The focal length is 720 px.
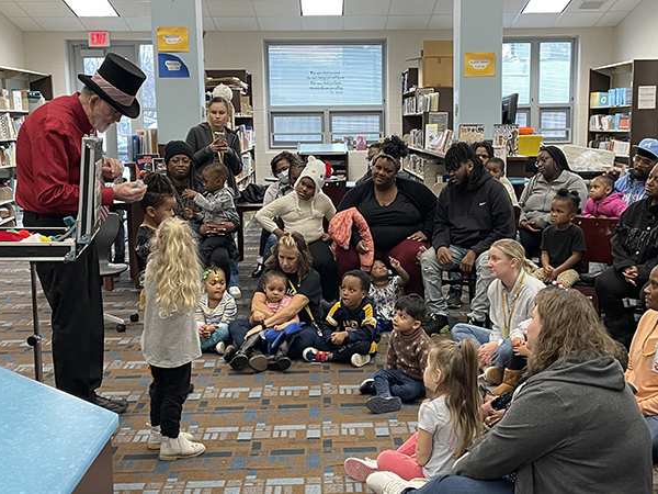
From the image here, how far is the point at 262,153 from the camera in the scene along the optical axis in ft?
42.1

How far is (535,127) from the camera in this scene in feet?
42.0

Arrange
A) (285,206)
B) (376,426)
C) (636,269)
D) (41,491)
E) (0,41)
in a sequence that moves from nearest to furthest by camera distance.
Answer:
(41,491) < (376,426) < (636,269) < (285,206) < (0,41)

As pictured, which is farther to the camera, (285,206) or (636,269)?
(285,206)

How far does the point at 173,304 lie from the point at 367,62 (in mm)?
10622

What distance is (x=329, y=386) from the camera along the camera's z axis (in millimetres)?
3928

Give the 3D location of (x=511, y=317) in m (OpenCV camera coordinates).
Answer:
(0.97, 0.38, 3.78)

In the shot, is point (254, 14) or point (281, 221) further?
point (254, 14)

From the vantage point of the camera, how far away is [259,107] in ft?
41.8

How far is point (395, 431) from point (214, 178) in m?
2.95

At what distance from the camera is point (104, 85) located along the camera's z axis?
308cm

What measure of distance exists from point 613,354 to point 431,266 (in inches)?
117

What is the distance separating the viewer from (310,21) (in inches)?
474

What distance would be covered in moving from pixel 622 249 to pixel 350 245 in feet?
6.07

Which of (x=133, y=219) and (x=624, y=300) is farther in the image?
(x=133, y=219)

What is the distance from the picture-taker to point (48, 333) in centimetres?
517

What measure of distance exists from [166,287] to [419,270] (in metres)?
2.56

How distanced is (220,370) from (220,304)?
1.97ft

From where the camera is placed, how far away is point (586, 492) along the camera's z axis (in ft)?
6.04

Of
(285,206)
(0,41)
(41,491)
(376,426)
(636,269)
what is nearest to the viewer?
(41,491)

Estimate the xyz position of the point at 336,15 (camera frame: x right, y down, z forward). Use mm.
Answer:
(120, -3793, 11827)

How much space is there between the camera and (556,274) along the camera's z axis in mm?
4632

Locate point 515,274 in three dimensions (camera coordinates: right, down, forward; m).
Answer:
(1.00, 0.15, 3.80)
